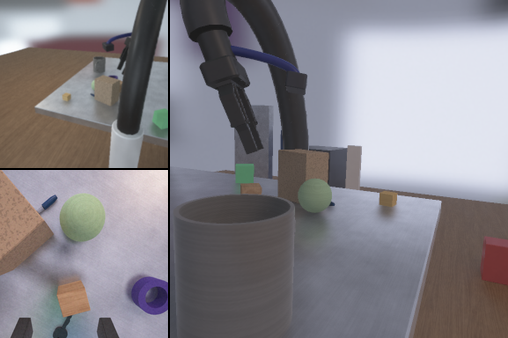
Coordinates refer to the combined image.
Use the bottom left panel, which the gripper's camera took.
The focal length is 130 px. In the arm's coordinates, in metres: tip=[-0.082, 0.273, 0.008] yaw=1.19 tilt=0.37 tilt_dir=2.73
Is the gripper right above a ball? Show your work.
Ball: pixel (82, 217)
Where the gripper would land: (64, 298)
Gap right in the image ≈ 0.018 m
Gap up in the image ≈ 0.092 m
Image right, in the arm's axes = (cos(yaw), sin(yaw)) = (cos(1.19), sin(1.19)) = (0.372, 0.928)
Image up, in the arm's axes = (-sin(yaw), cos(yaw)) = (-0.928, 0.372)
Move = gap right × image right + gap up × image up = 0.018 × (0.372, 0.928) + 0.092 × (-0.928, 0.372) = (-0.079, 0.051) m
Target = tip + move = (-0.082, 0.273) + (-0.079, 0.051) = (-0.161, 0.324) m
Distance to move = √((-0.079)² + 0.051²) = 0.094 m
Lined up (within 0.02 m)? 0.094 ≥ 0.02, so no
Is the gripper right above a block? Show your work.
Block: pixel (73, 298)
Where the gripper would land: (64, 298)
Gap right in the image ≈ 0.010 m
Gap up in the image ≈ 0.000 m
Image right, in the arm's axes = (cos(yaw), sin(yaw)) = (cos(1.19), sin(1.19)) = (0.372, 0.928)
Image up, in the arm's axes = (-sin(yaw), cos(yaw)) = (-0.928, 0.372)
Move = gap right × image right + gap up × image up = 0.010 × (0.372, 0.928) + 0.000 × (-0.928, 0.372) = (0.004, 0.009) m
Target = tip + move = (-0.082, 0.273) + (0.004, 0.009) = (-0.078, 0.282) m
Distance to move = √(0.004² + 0.009²) = 0.010 m
Lined up (within 0.02 m)? 0.010 < 0.02, so yes
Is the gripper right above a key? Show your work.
Key: pixel (61, 331)
Where the gripper would land: (64, 298)
Gap right in the image ≈ -0.005 m
Gap up in the image ≈ -0.068 m
Image right, in the arm's axes = (cos(yaw), sin(yaw)) = (cos(1.19), sin(1.19)) = (0.372, 0.928)
Image up, in the arm's axes = (-sin(yaw), cos(yaw)) = (-0.928, 0.372)
Move = gap right × image right + gap up × image up = -0.005 × (0.372, 0.928) + (-0.068) × (-0.928, 0.372) = (0.061, -0.030) m
Target = tip + move = (-0.082, 0.273) + (0.061, -0.030) = (-0.021, 0.243) m
Distance to move = √(0.061² + (-0.030)²) = 0.068 m
Lined up (within 0.02 m)? 0.068 ≥ 0.02, so no
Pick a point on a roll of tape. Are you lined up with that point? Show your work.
Roll of tape: pixel (161, 298)
Where the gripper would land: (64, 298)
Gap right in the image ≈ 0.145 m
Gap up in the image ≈ -0.013 m
Image right, in the arm's axes = (cos(yaw), sin(yaw)) = (cos(1.19), sin(1.19)) = (0.372, 0.928)
Image up, in the arm's axes = (-sin(yaw), cos(yaw)) = (-0.928, 0.372)
Move = gap right × image right + gap up × image up = 0.145 × (0.372, 0.928) + (-0.013) × (-0.928, 0.372) = (0.066, 0.130) m
Target = tip + move = (-0.082, 0.273) + (0.066, 0.130) = (-0.016, 0.403) m
Distance to move = √(0.066² + 0.130²) = 0.146 m
Lined up (within 0.02 m)? 0.146 ≥ 0.02, so no
